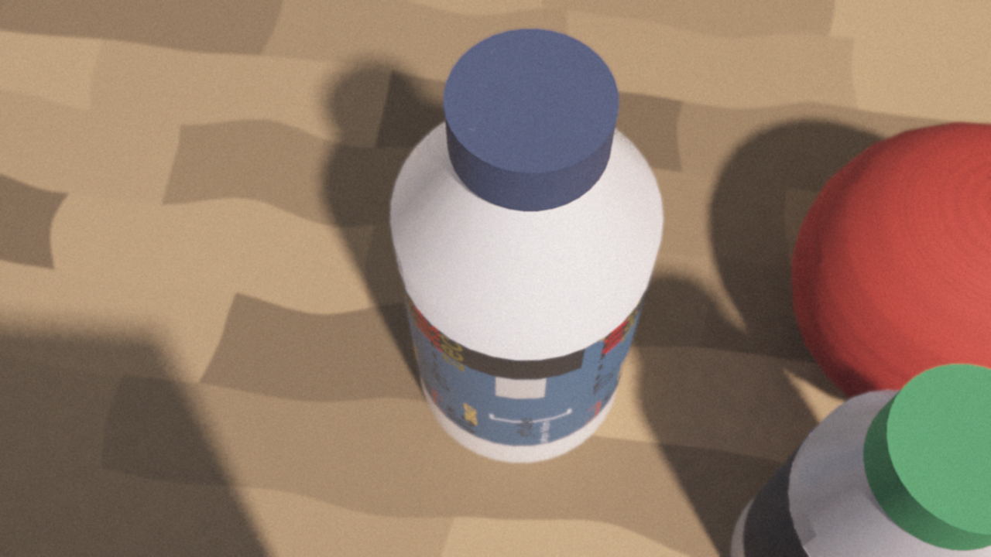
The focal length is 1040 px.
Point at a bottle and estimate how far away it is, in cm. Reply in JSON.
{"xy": [525, 246], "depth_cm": 18.9}
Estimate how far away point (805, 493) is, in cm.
20.4
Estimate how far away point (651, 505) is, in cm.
27.5
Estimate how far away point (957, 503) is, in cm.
17.2
